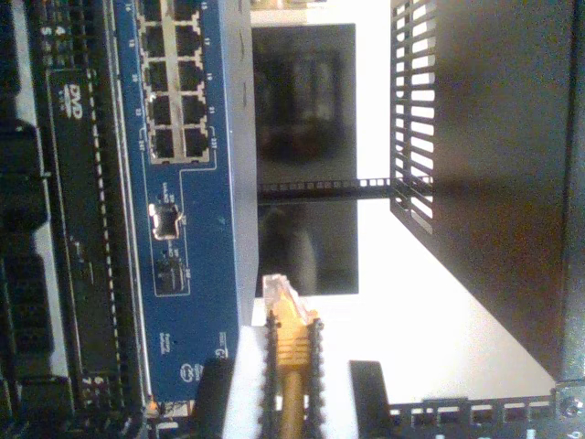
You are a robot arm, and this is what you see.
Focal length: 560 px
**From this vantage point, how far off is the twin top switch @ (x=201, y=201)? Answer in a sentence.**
I don't see the twin top switch anywhere in the frame.

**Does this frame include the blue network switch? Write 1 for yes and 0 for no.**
1

